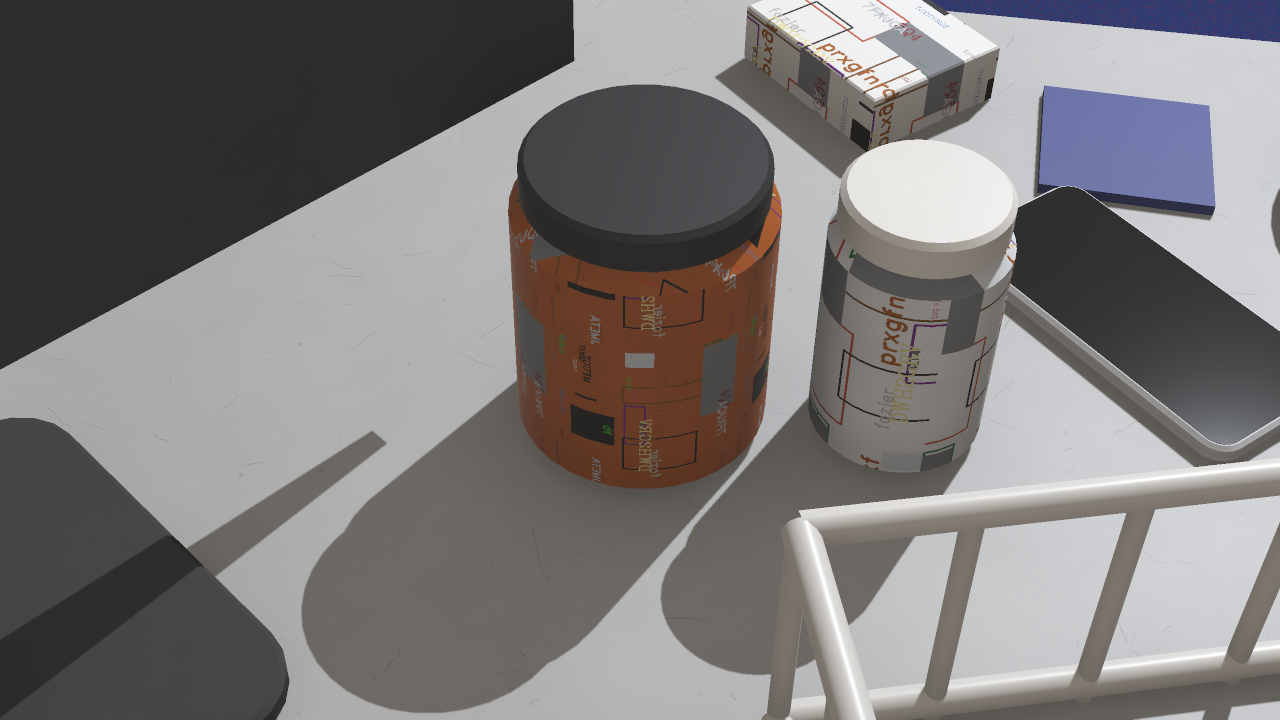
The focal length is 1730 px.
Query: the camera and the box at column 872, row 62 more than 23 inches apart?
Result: Yes
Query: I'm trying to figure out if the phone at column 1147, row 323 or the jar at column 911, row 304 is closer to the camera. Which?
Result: The jar
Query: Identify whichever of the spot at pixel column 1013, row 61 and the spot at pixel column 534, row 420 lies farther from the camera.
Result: The spot at pixel column 1013, row 61
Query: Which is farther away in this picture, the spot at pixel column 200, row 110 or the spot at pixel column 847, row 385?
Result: The spot at pixel column 847, row 385
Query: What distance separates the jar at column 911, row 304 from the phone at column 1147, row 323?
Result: 5.9 inches
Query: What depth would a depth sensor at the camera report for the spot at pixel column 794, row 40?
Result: 29.5 inches
